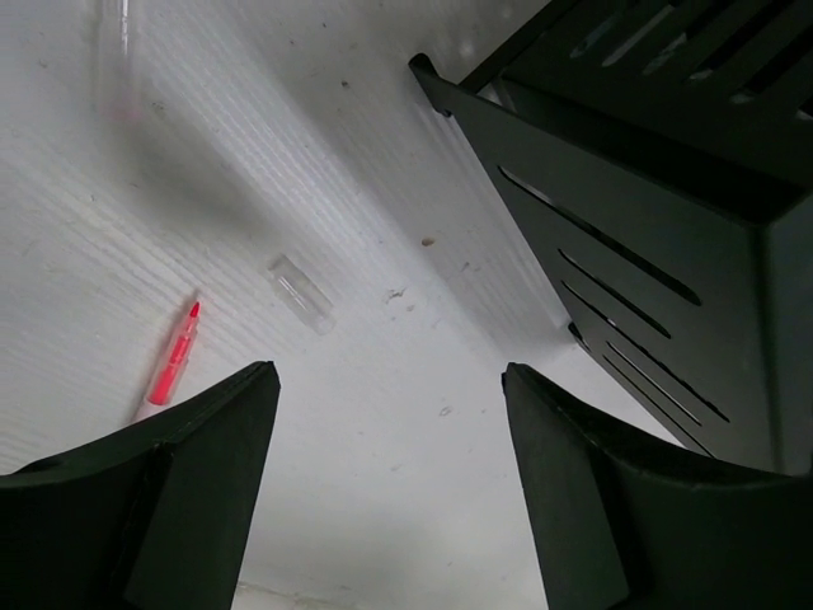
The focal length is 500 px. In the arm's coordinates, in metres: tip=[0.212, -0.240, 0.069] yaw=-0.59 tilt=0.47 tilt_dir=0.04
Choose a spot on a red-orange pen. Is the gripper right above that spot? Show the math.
Red-orange pen: at (170, 367)
Spot straight below the gripper: (335, 268)
Offset right in the image ≈ -0.068 m
Offset up in the image ≈ -0.025 m
Image right, in the arm's axes = (cos(yaw), sin(yaw)) = (cos(-0.59), sin(-0.59)) = (0.831, -0.556)
Image up, in the arm's axes = (-sin(yaw), cos(yaw)) = (0.556, 0.831)
Move = offset right × image right + offset up × image up = -0.068 × (0.831, -0.556) + (-0.025) × (0.556, 0.831) = (-0.070, 0.017) m
New position = tip + move = (0.212, -0.240) + (-0.070, 0.017) = (0.142, -0.223) m
Length of the move = √((-0.070)² + 0.017²) = 0.072 m
Lined up (within 0.02 m)? 0.072 ≥ 0.02, so no
